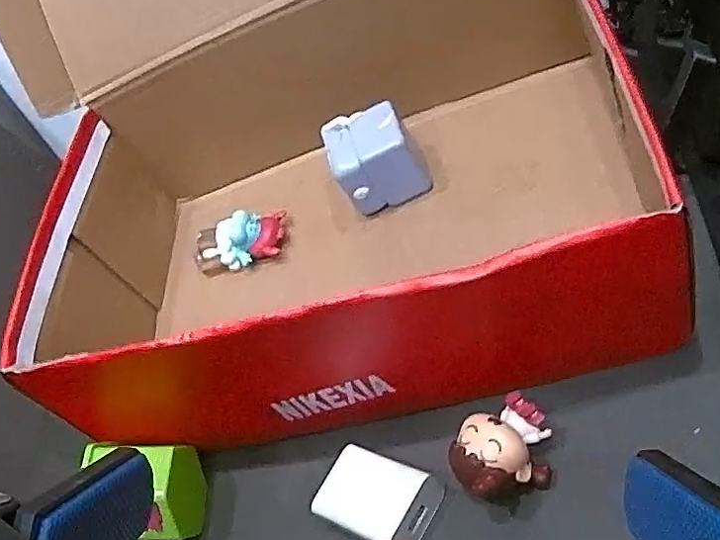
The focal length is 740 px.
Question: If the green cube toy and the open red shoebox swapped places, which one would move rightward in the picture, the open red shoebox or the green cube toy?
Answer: the green cube toy

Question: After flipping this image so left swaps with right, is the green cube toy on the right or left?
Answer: right

